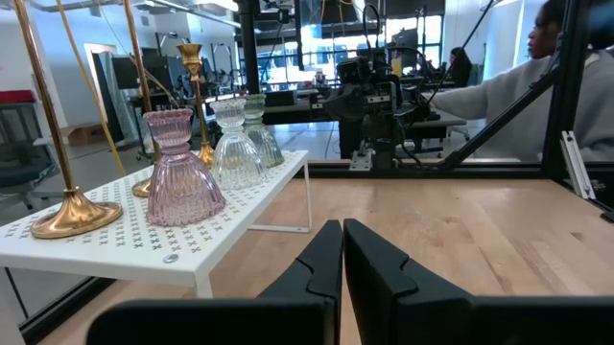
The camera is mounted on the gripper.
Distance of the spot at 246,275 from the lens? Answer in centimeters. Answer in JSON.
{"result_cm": 41.4}

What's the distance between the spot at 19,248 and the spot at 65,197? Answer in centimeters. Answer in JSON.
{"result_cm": 4.9}

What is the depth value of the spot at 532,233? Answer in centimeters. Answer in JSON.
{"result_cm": 46.8}

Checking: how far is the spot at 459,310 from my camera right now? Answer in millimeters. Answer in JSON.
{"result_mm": 37}

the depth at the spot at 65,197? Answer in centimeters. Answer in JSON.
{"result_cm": 26.4}

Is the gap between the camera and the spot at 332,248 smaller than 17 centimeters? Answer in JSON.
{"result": true}

